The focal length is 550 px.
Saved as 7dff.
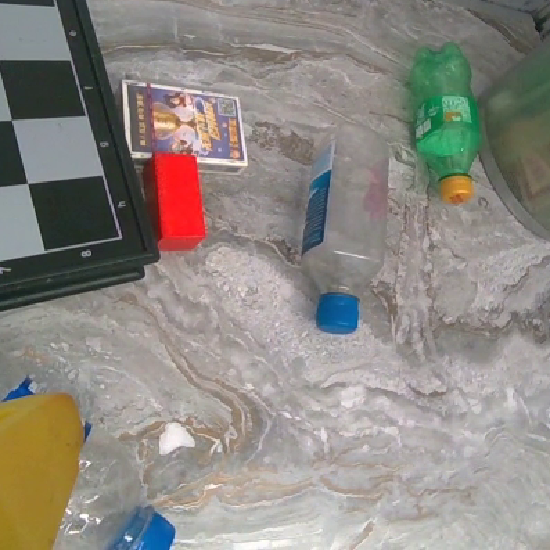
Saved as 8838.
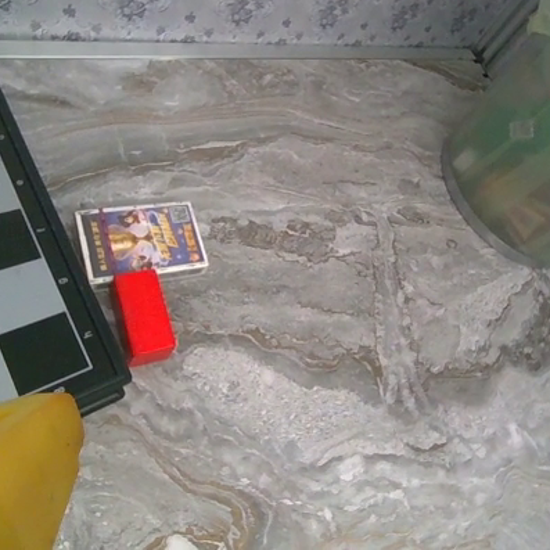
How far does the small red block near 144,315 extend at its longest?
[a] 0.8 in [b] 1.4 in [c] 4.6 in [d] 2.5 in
[d]

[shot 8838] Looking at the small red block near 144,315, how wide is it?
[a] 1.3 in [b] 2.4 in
[a]

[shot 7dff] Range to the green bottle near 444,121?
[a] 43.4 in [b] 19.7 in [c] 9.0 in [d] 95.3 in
[b]

